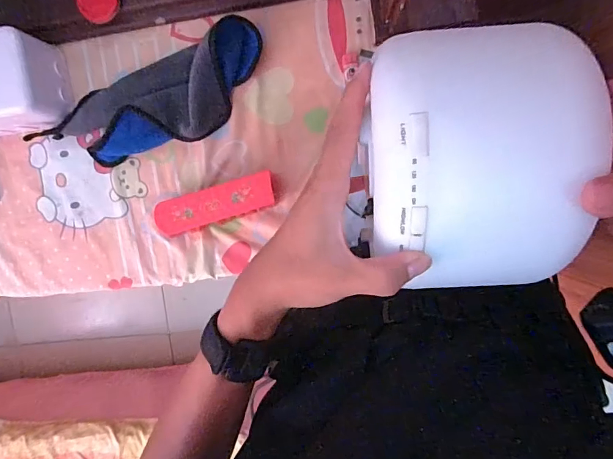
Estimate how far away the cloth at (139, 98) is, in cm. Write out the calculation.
Endpoints: (24, 140), (243, 18)
True size ≈ 38.8 cm
Size in the image = √((243 − 24)² + (140 − 18)²) = 251 px
Focal length ≈ 410 px
Distance = focal length × true size ÷ size in the image = 410 × 38.8 ÷ 251 = 63.4 cm
